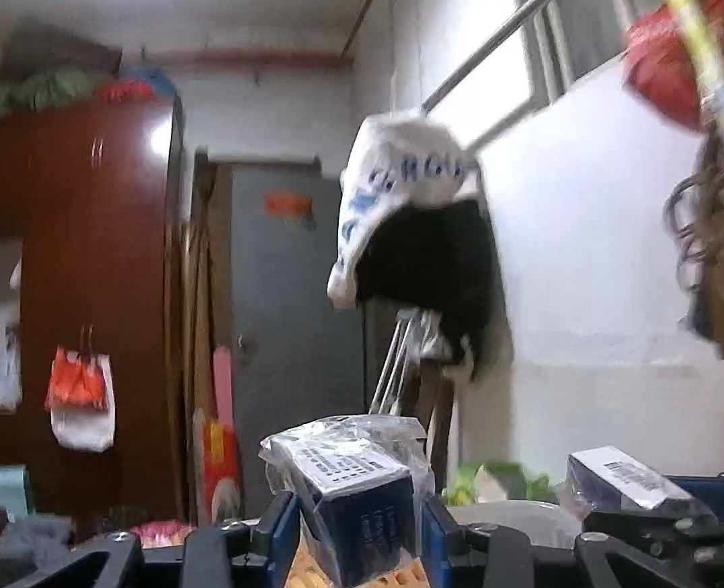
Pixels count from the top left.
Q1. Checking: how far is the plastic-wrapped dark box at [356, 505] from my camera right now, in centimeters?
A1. From the lens, the plastic-wrapped dark box at [356, 505] is about 12cm away.

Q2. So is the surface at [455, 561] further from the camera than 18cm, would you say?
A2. no

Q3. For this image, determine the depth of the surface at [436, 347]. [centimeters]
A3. The range from the camera to the surface at [436, 347] is 154cm.

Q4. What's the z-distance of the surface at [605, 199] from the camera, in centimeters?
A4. The range from the camera to the surface at [605, 199] is 102cm.

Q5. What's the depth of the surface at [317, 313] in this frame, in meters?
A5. Relative to the camera, the surface at [317, 313] sits at a depth of 2.83m.

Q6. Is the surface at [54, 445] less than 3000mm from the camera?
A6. yes

